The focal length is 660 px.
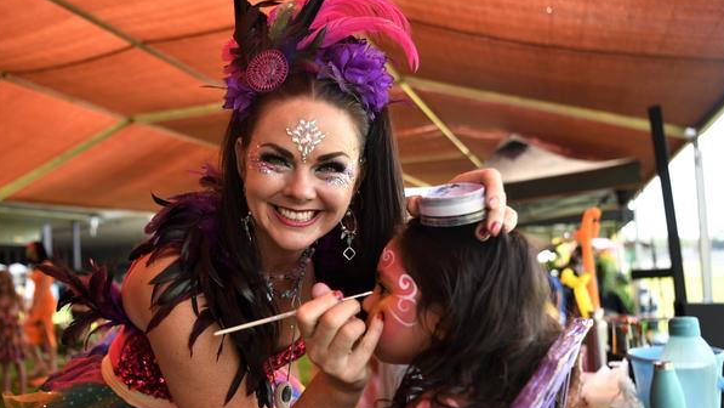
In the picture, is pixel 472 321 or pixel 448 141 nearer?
pixel 472 321

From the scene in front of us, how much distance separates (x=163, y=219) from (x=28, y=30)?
2992 millimetres

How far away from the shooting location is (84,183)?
7885mm

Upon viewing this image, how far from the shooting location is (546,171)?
5.91 metres

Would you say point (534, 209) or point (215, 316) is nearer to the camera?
point (215, 316)

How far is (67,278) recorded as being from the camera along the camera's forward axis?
1625mm

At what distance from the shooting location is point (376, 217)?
5.18 feet

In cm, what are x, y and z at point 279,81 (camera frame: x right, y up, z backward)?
(-17, 25, -133)

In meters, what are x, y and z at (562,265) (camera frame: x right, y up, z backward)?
(1.08, -0.33, -3.55)

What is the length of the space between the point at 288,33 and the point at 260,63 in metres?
0.09

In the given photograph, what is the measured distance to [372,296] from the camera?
123cm

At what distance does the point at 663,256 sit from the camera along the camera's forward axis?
9.31 meters

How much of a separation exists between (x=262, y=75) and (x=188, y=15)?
8.36 ft

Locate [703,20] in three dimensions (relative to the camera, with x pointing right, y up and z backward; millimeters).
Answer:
(1394, 749, -2709)

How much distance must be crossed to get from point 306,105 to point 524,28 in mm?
2331

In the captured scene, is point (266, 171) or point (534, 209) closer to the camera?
point (266, 171)

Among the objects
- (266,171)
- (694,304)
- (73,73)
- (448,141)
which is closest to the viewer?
(266,171)

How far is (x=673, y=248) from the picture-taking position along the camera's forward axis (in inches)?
112

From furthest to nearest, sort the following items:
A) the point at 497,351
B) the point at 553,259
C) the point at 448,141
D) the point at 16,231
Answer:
the point at 16,231
the point at 448,141
the point at 553,259
the point at 497,351

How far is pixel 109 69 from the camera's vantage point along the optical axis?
182 inches

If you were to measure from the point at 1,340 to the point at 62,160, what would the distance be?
1900mm

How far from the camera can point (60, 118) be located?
5744 millimetres

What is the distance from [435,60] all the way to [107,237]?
436 inches
